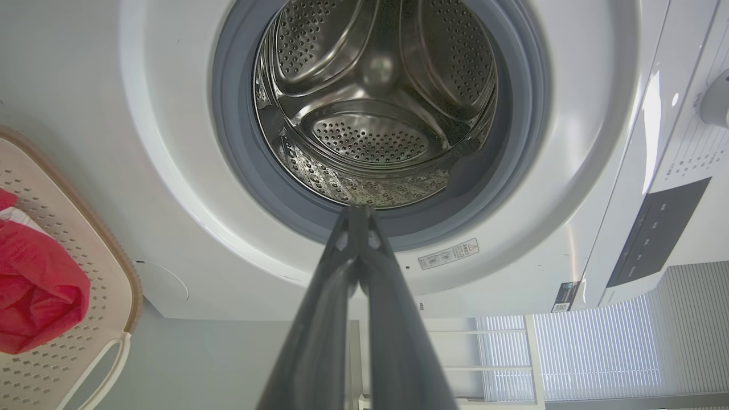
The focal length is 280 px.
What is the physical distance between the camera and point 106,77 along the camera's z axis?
0.901ft

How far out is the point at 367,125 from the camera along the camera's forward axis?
0.710 m

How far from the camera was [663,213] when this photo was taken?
311 millimetres

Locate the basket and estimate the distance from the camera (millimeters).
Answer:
(108, 268), 354 millimeters

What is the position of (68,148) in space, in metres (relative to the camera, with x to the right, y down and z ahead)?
(-0.363, -0.061, 0.328)

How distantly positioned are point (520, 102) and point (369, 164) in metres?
0.523

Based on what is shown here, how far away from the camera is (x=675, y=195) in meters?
0.298

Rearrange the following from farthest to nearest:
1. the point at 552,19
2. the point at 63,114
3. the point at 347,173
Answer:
the point at 347,173 > the point at 63,114 > the point at 552,19

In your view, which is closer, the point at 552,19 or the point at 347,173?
the point at 552,19

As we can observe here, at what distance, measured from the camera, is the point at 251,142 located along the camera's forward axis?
357 mm

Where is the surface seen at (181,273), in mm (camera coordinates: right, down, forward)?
(-286, 119, 438)

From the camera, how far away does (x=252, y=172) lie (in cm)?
34.7

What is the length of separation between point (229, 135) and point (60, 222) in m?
0.235

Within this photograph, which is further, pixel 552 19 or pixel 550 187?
pixel 550 187

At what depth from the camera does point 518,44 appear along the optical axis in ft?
0.796

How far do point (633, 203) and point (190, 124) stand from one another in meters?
0.508

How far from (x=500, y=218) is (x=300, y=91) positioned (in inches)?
21.25

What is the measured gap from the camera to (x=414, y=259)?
15.75 inches
